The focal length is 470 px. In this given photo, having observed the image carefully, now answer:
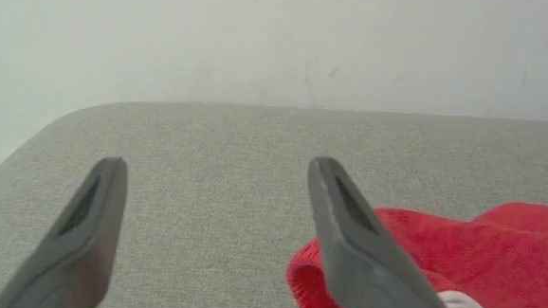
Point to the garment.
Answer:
(541,278)

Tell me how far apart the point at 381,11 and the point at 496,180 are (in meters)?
0.286

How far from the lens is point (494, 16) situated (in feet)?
1.843

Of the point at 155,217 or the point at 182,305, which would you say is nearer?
the point at 182,305

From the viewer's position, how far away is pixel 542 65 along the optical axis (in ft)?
1.929

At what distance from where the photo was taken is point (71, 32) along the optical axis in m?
0.654

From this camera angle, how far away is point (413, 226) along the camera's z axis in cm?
22.1

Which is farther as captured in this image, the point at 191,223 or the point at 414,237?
the point at 191,223

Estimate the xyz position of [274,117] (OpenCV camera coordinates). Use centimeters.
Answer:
(0.0, -3.6, 47.9)

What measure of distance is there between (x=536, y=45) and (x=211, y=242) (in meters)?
0.479

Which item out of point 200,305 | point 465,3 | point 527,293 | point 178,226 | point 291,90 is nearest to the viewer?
point 527,293

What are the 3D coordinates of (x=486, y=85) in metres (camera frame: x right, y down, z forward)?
(0.269, -0.087, 0.612)

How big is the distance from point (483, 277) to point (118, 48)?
585 millimetres

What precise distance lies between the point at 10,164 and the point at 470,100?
21.57 inches

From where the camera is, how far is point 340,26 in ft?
1.953

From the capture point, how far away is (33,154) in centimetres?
44.5

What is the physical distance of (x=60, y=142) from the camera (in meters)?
0.459

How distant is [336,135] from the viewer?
1.444 feet
